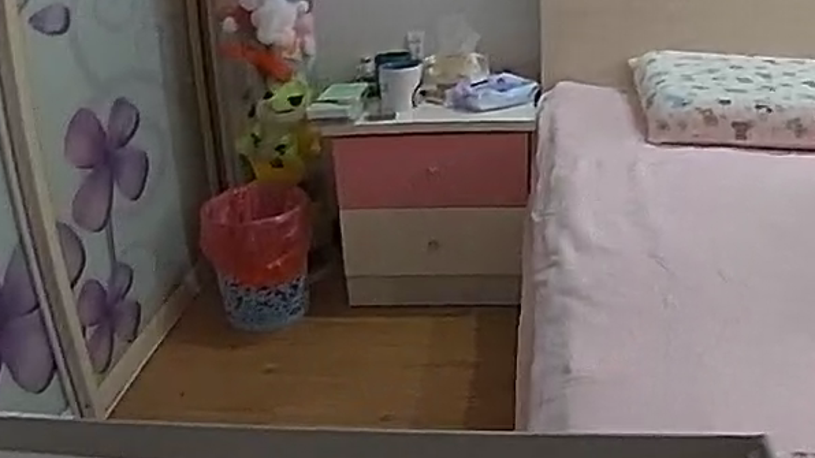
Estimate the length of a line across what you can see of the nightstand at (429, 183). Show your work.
True size ≈ 44.7 cm
Opposite edges: (429, 106), (431, 303)
Size in pixels = sqrt((431 - 429)^2 + (303 - 106)^2) = 197 px
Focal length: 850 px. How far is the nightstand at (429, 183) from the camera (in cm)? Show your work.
Depth = focal length * true size / size in pixels = 850 * 44.7 / 197 = 192.9 cm
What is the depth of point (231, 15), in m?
1.786
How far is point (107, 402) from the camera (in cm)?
158.6
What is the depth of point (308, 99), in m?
1.859
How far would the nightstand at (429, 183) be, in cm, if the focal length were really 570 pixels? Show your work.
Depth = focal length * true size / size in pixels = 570 * 44.7 / 197 = 129.3 cm
